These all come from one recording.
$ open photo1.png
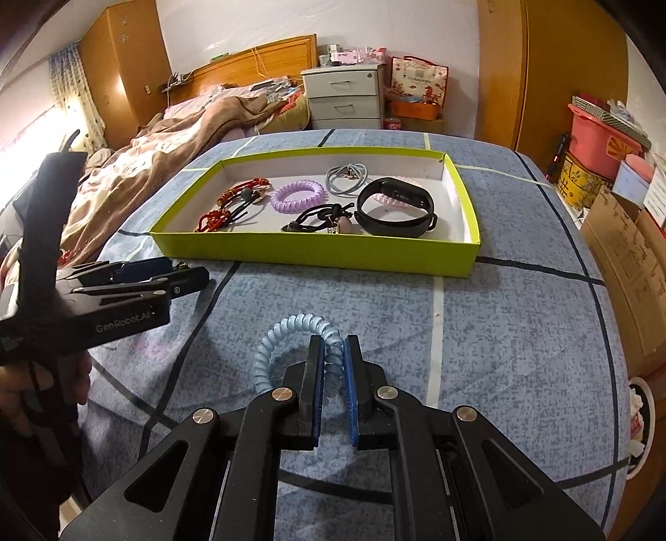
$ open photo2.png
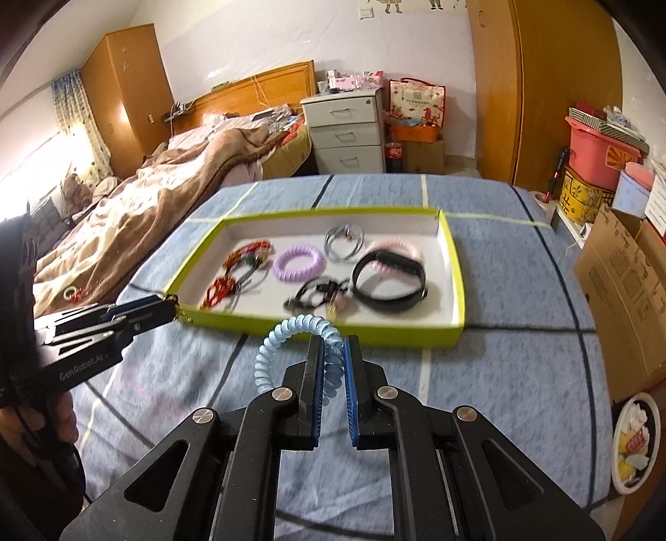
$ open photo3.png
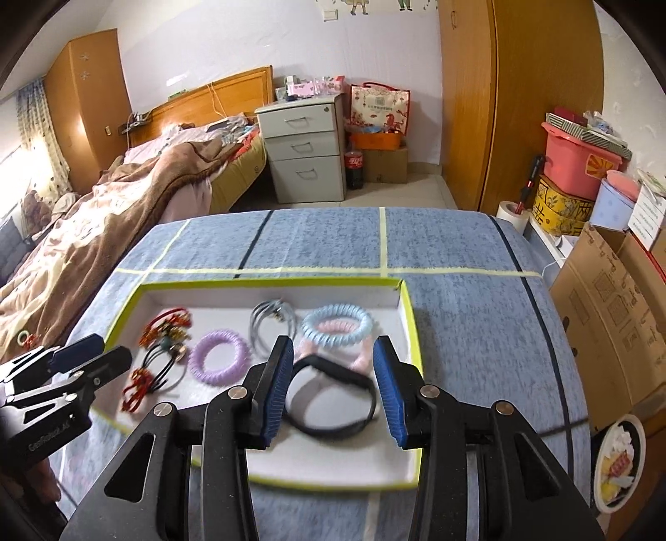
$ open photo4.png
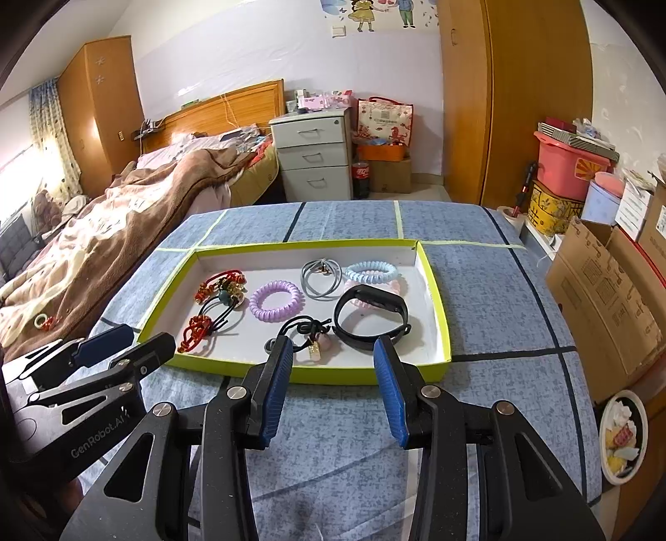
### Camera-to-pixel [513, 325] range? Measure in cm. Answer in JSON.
{"answer_cm": 20.1}

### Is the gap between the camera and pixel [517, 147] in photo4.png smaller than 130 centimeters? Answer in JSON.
{"answer": true}

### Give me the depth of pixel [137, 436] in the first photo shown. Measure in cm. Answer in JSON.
{"answer_cm": 10.6}

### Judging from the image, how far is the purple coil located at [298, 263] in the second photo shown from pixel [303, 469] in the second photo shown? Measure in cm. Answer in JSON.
{"answer_cm": 19.9}

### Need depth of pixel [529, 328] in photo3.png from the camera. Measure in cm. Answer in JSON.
{"answer_cm": 17.7}

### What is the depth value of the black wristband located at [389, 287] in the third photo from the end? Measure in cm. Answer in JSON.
{"answer_cm": 22.8}

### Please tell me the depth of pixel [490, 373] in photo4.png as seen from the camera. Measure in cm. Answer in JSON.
{"answer_cm": 17.2}

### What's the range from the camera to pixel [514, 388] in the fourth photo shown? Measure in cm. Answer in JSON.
{"answer_cm": 15.6}

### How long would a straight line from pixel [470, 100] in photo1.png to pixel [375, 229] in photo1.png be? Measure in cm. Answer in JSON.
{"answer_cm": 174.4}

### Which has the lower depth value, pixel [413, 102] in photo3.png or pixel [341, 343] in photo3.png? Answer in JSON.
{"answer": "pixel [341, 343] in photo3.png"}

